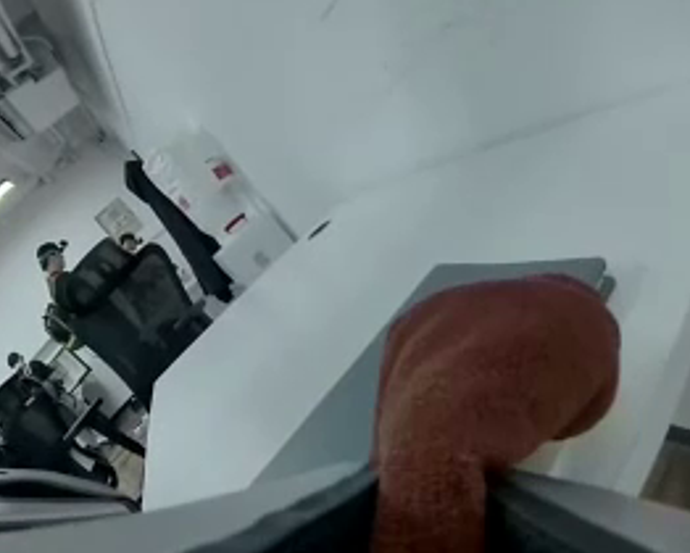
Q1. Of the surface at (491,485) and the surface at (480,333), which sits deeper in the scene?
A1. Probably the surface at (480,333).

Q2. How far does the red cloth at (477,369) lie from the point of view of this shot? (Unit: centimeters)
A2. Close to 9.8 centimetres.

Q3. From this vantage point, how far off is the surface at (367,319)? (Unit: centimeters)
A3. The surface at (367,319) sits about 37.0 centimetres away.

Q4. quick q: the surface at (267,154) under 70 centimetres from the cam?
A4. no

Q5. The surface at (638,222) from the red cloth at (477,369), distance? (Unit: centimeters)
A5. Around 18.1 centimetres, point to point.

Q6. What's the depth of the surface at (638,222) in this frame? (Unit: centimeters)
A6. Roughly 19.7 centimetres.

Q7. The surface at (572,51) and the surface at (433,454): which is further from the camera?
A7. The surface at (572,51), it's more distant.

